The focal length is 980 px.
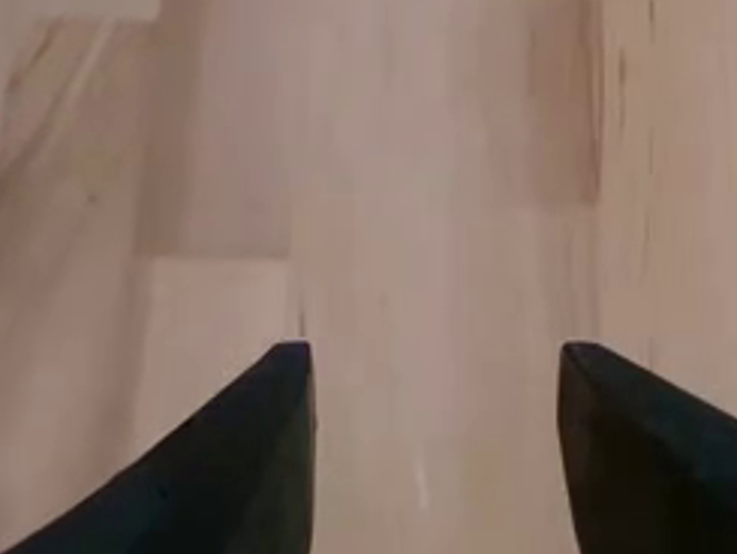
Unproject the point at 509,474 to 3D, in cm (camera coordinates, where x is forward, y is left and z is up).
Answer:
(28.4, -4.0, -5.6)

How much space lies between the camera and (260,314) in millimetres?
293

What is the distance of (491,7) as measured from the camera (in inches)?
12.46

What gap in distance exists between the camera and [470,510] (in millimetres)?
282

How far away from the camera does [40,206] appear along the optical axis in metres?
0.299

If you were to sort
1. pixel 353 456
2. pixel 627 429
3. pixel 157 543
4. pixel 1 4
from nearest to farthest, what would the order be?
pixel 157 543
pixel 627 429
pixel 353 456
pixel 1 4

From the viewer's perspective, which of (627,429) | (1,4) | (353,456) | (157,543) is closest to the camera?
(157,543)

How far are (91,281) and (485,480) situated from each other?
0.130 meters

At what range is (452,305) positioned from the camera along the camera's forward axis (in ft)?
0.966

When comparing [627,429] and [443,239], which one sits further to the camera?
[443,239]

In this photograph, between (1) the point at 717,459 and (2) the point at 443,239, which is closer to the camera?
(1) the point at 717,459

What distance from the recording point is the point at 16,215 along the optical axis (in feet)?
0.979

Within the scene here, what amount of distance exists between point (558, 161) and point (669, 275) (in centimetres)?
4.9

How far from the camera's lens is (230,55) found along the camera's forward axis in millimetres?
311

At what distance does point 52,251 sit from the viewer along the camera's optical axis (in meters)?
0.296

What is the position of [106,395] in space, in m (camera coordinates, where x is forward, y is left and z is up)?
(0.287, 0.076, -0.034)

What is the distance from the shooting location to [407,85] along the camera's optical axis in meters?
0.310

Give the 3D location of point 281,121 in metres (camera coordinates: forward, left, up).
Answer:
(0.306, 0.028, 0.049)

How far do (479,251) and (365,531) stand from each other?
0.290ft

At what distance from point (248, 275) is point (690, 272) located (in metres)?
0.134

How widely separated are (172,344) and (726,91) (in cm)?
19.1

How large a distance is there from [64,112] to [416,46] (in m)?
0.114
